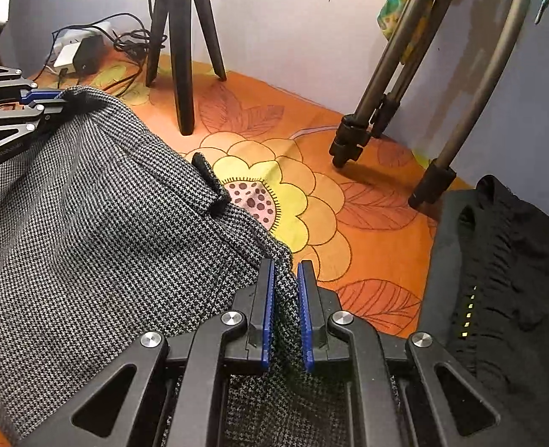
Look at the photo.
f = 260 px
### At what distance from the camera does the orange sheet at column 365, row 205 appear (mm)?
211 mm

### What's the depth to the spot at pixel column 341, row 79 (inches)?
9.9 in

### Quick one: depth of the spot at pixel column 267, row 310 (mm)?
87 mm

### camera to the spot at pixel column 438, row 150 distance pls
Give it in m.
0.256 m

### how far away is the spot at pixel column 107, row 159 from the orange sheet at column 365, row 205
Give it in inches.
7.9 in

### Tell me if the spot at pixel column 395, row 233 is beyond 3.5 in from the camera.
yes

